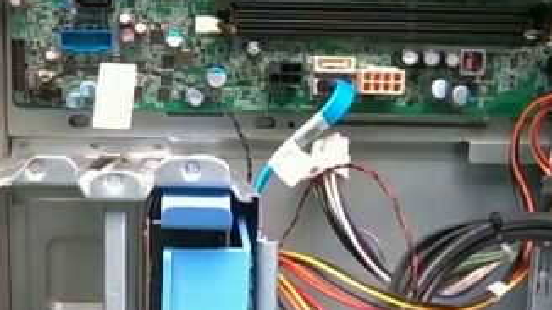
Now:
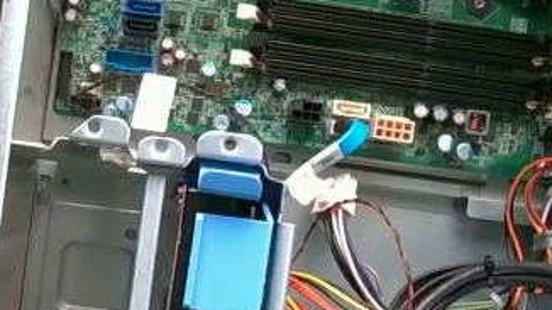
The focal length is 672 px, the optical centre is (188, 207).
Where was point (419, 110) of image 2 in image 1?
[407, 57]
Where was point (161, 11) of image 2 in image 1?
out of view
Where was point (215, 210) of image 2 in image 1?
[185, 244]
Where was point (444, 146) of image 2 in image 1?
[438, 92]
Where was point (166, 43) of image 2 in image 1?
[124, 17]
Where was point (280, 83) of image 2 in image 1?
[253, 46]
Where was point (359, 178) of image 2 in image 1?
[351, 135]
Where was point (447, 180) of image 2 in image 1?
[445, 125]
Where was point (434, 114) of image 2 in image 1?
[424, 59]
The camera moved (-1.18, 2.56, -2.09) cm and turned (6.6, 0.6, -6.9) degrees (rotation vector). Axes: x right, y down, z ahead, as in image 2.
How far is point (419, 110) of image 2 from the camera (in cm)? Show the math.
In image 1: (407, 57)
Lens distortion: small
Corrected for the turn = (407, 57) rotated by (-6.6, -0.6, 6.9) degrees = (407, 163)
Disparity in y = 163 - 110 = 53 px
Pixels from centre = 163 - 207 = -44 px
Depth = (focal length * move down - pixels from centre * move ahead) / disparity = (672 * 2.56 - (-44) * (-2.09)) / 53 = (1720.32 - 91.96) / 53 = 1628.36 / 53 = 30.7 cm
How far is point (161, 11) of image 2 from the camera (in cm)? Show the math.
In image 1: out of view, so can't triangulate
Depth: about 31.0 cm
